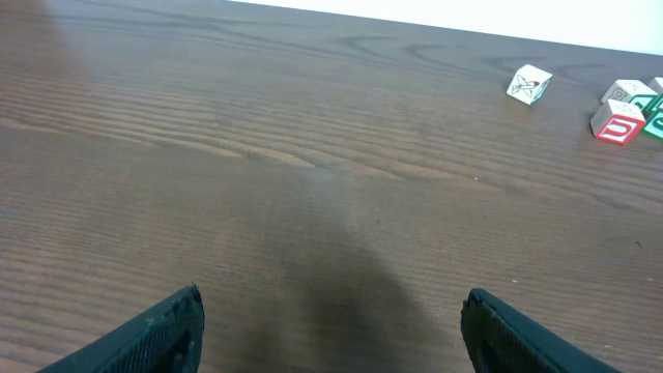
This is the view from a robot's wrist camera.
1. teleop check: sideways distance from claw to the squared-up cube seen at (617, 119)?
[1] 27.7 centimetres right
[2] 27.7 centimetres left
[1]
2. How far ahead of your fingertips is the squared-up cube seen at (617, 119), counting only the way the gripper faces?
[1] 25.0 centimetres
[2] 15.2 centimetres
[1]
